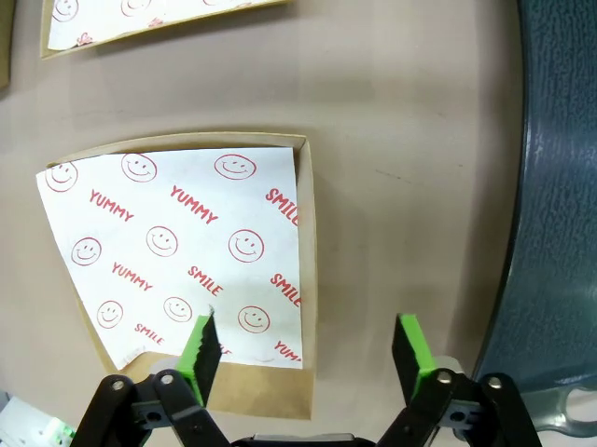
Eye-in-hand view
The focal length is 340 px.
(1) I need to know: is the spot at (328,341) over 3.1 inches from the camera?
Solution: yes
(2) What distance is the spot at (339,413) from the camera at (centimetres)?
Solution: 19.4
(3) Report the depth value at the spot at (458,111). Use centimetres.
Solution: 13.0
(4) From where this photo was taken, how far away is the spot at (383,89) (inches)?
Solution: 5.2
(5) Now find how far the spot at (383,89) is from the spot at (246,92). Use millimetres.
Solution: 59
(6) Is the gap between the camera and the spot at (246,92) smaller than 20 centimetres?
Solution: yes
